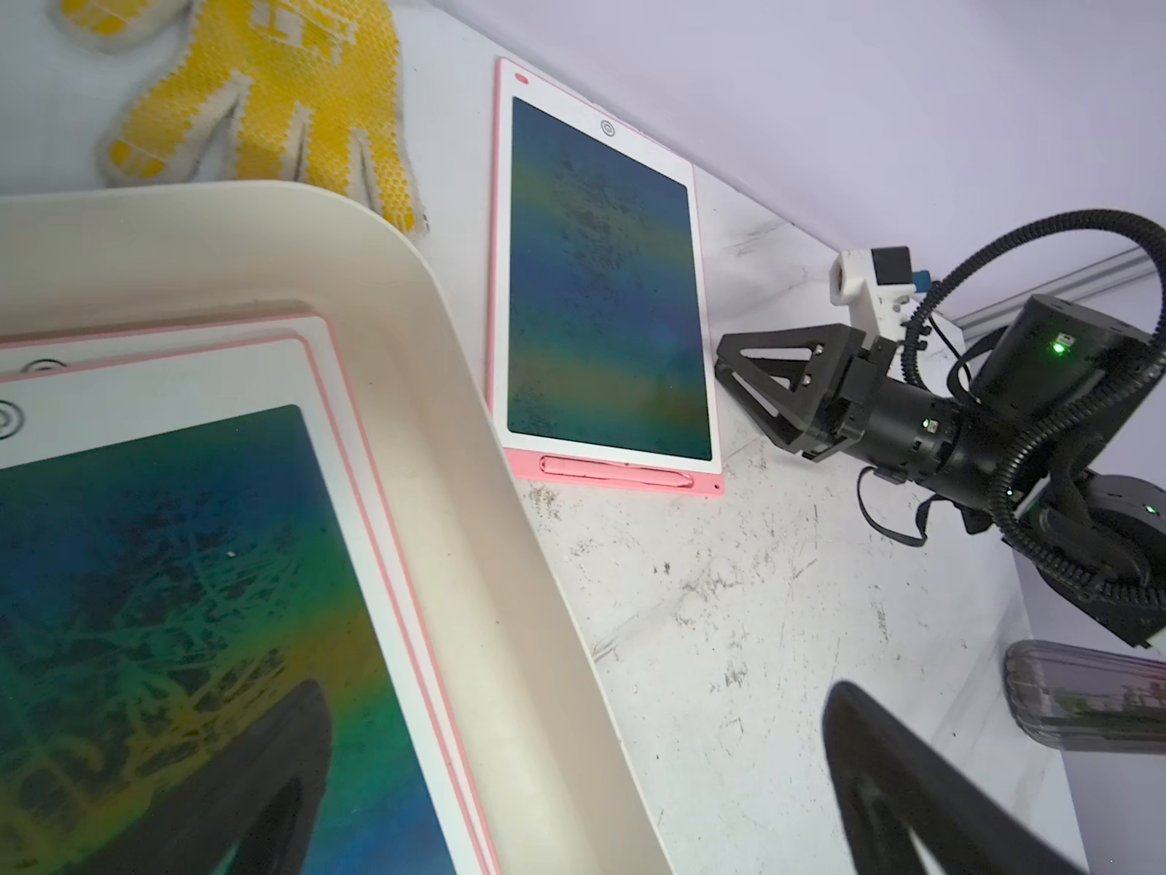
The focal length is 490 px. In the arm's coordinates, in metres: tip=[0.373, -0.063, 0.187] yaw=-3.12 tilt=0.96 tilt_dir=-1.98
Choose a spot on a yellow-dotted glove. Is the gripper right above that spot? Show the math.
Yellow-dotted glove: pixel (286, 65)
Where the gripper would land: (416, 671)
Gap right in the picture ≈ -0.101 m
Gap up in the picture ≈ 0.279 m
Picture right, in the arm's axes = (cos(yaw), sin(yaw)) = (cos(-3.12), sin(-3.12)) = (-1.000, -0.022)
Picture up, in the arm's axes = (-sin(yaw), cos(yaw)) = (0.022, -1.000)
Move = gap right * picture right + gap up * picture up = -0.101 * (-1.000, -0.022) + 0.279 * (0.022, -1.000) = (0.107, -0.277) m
Goal = tip + move = (0.373, -0.063) + (0.107, -0.277) = (0.480, -0.340) m
Length of the move = sqrt(0.107^2 + (-0.277)^2) = 0.297 m
Lined up (within 0.02 m)? 0.297 >= 0.02, so no
